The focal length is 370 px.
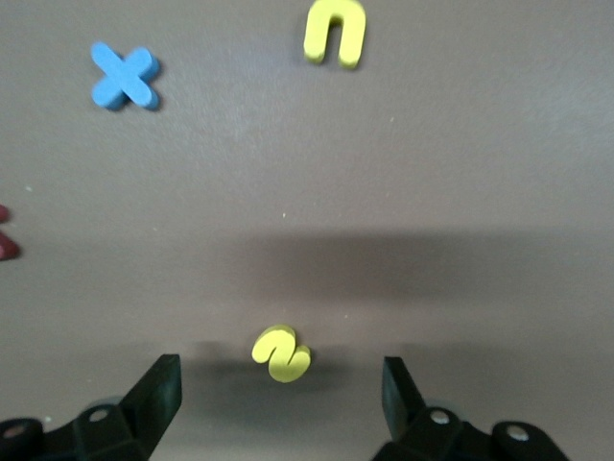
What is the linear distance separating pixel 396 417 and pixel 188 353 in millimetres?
97

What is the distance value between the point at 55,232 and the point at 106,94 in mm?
66

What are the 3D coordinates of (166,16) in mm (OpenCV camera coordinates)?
(-60, -90, 153)

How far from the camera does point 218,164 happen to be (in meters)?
0.161

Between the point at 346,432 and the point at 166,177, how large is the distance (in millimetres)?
144

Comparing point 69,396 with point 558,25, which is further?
point 69,396

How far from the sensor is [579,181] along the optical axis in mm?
161

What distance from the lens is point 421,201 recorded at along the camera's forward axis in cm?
16.2

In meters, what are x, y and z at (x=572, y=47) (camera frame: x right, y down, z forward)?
(0.110, -0.077, 0.154)

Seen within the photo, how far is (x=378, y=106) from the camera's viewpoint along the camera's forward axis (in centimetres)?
15.7

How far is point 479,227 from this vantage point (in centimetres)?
16.3

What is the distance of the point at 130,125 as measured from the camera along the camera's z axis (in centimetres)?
15.9

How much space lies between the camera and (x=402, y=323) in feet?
0.554

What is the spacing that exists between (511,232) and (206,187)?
0.136 metres

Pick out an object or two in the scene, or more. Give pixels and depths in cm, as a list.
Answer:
- red letter [6,253]: 16.2 cm

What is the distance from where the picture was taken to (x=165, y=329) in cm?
17.0

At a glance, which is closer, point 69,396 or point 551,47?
point 551,47
